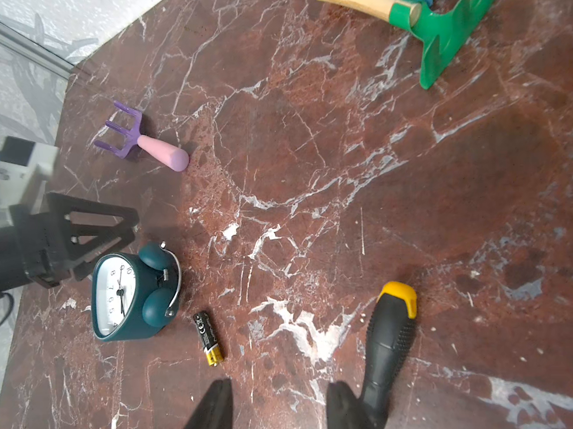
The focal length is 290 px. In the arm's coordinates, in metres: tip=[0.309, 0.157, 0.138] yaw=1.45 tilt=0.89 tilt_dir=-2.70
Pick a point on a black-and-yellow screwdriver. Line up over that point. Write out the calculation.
Black-and-yellow screwdriver: pixel (389, 337)
Going straight down, the gripper lands at: (377, 351)
Offset right in the picture ~ 0.009 m
Offset up in the picture ~ 0.008 m
Picture right, in the arm's axes = (cos(yaw), sin(yaw)) = (cos(1.45), sin(1.45)) = (0.121, 0.993)
Picture up, in the arm's axes = (-sin(yaw), cos(yaw)) = (-0.993, 0.121)
Move = offset right * picture right + offset up * picture up = 0.009 * (0.121, 0.993) + 0.008 * (-0.993, 0.121) = (-0.007, 0.010) m
New position = tip + move = (0.309, 0.157) + (-0.007, 0.010) = (0.302, 0.167) m
Length of the move = sqrt((-0.007)**2 + 0.010**2) = 0.012 m
Already lined up (within 0.02 m)? 0.012 < 0.02, so yes
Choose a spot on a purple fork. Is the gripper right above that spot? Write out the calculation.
Purple fork: pixel (131, 134)
Going straight down, the gripper lands at: (377, 351)
Offset right in the picture ~ -0.338 m
Offset up in the picture ~ 0.253 m
Picture right, in the arm's axes = (cos(yaw), sin(yaw)) = (cos(1.45), sin(1.45)) = (0.121, 0.993)
Picture up, in the arm's axes = (-sin(yaw), cos(yaw)) = (-0.993, 0.121)
Move = offset right * picture right + offset up * picture up = -0.338 * (0.121, 0.993) + 0.253 * (-0.993, 0.121) = (-0.292, -0.305) m
New position = tip + move = (0.309, 0.157) + (-0.292, -0.305) = (0.017, -0.148) m
Length of the move = sqrt((-0.292)**2 + (-0.305)**2) = 0.422 m
Lined up (within 0.02 m)? 0.422 >= 0.02, so no
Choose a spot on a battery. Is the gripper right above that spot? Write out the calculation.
Battery: pixel (200, 317)
Going straight down, the gripper lands at: (377, 351)
Offset right in the picture ~ -0.171 m
Offset up in the picture ~ 0.015 m
Picture right, in the arm's axes = (cos(yaw), sin(yaw)) = (cos(1.45), sin(1.45)) = (0.121, 0.993)
Picture up, in the arm's axes = (-sin(yaw), cos(yaw)) = (-0.993, 0.121)
Move = offset right * picture right + offset up * picture up = -0.171 * (0.121, 0.993) + 0.015 * (-0.993, 0.121) = (-0.036, -0.168) m
New position = tip + move = (0.309, 0.157) + (-0.036, -0.168) = (0.273, -0.011) m
Length of the move = sqrt((-0.036)**2 + (-0.168)**2) = 0.172 m
Lined up (within 0.02 m)? 0.172 >= 0.02, so no
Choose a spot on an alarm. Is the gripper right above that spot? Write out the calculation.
Alarm: pixel (136, 283)
Going straight down, the gripper lands at: (377, 351)
Offset right in the picture ~ -0.222 m
Offset up in the picture ~ 0.045 m
Picture right, in the arm's axes = (cos(yaw), sin(yaw)) = (cos(1.45), sin(1.45)) = (0.121, 0.993)
Picture up, in the arm's axes = (-sin(yaw), cos(yaw)) = (-0.993, 0.121)
Move = offset right * picture right + offset up * picture up = -0.222 * (0.121, 0.993) + 0.045 * (-0.993, 0.121) = (-0.072, -0.215) m
New position = tip + move = (0.309, 0.157) + (-0.072, -0.215) = (0.237, -0.058) m
Length of the move = sqrt((-0.072)**2 + (-0.215)**2) = 0.227 m
Lined up (within 0.02 m)? 0.227 >= 0.02, so no
